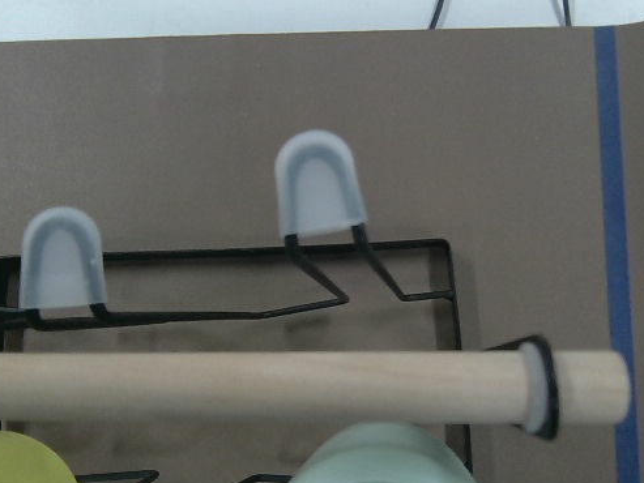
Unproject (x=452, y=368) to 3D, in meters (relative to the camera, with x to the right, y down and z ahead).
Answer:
(0.025, 0.025, 0.117)

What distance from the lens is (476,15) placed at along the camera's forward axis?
42.0 cm

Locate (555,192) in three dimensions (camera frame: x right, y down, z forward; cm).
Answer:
(11.5, -2.4, 29.7)

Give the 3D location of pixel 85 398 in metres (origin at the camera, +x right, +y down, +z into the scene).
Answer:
(-0.048, 0.032, 0.122)

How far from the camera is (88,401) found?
0.122 m

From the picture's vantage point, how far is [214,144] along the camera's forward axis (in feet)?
1.058

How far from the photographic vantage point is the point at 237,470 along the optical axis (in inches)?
11.18

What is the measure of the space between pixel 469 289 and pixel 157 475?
17.4 centimetres

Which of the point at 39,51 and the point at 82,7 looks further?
the point at 82,7

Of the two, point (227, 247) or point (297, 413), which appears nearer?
point (297, 413)

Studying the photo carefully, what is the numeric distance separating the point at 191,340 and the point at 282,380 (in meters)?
0.194

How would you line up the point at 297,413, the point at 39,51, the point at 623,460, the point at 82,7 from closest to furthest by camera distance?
1. the point at 297,413
2. the point at 623,460
3. the point at 39,51
4. the point at 82,7

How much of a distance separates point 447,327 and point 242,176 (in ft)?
0.424

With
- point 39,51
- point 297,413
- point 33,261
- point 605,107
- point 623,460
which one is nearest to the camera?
point 297,413

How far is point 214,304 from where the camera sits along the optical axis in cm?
30.4

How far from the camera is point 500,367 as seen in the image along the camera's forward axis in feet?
0.380

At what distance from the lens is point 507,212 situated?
29.8cm

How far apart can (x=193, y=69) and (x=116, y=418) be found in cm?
24.8

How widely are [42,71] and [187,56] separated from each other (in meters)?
0.083

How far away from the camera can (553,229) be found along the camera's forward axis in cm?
29.4

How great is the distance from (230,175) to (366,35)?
0.342 ft

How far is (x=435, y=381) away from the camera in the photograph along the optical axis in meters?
0.116

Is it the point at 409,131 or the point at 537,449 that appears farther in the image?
the point at 409,131
